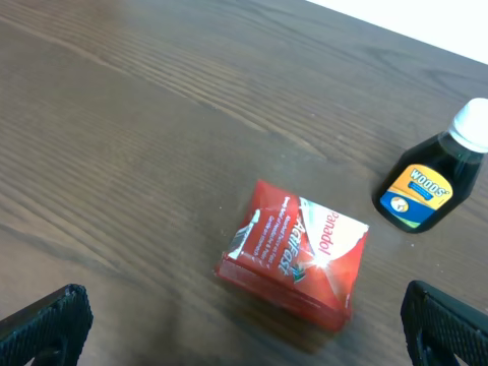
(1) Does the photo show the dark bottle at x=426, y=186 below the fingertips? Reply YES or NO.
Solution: NO.
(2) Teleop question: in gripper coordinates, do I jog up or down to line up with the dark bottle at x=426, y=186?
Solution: Down.
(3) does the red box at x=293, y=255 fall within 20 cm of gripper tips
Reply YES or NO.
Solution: YES.
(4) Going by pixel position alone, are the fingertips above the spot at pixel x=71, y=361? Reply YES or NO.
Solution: YES.
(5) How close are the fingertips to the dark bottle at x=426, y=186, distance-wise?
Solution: 19.7 cm.
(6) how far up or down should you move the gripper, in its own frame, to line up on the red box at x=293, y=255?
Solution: Down 5.8 cm.
